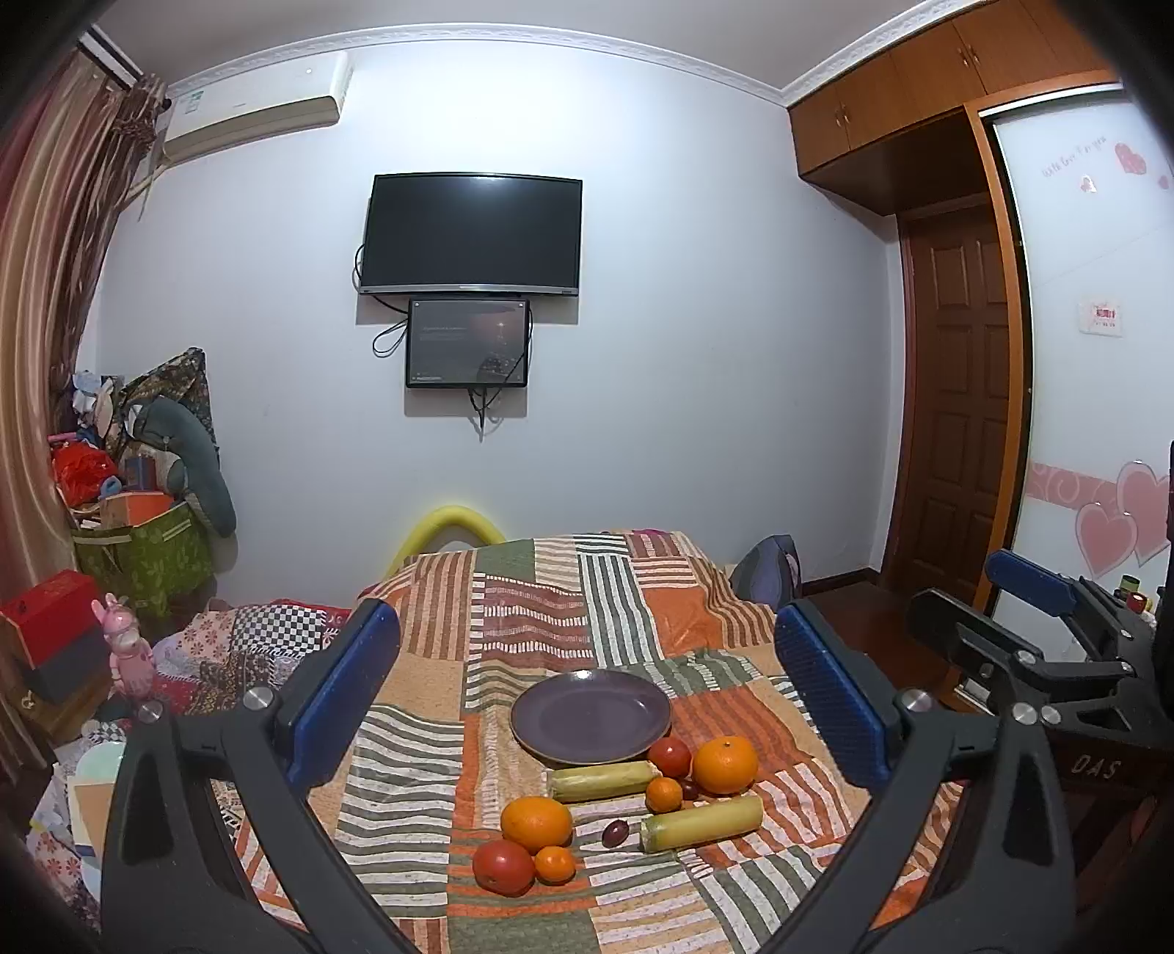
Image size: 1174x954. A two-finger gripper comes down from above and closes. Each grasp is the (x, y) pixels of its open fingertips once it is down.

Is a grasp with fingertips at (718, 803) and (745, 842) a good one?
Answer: Yes

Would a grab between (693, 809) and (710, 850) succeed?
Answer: Yes

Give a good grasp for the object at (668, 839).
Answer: [[692, 862], [711, 799]]

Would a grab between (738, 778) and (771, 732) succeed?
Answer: No

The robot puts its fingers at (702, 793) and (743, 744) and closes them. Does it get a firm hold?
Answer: Yes

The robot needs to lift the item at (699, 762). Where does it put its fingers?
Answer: [[684, 770], [763, 766]]

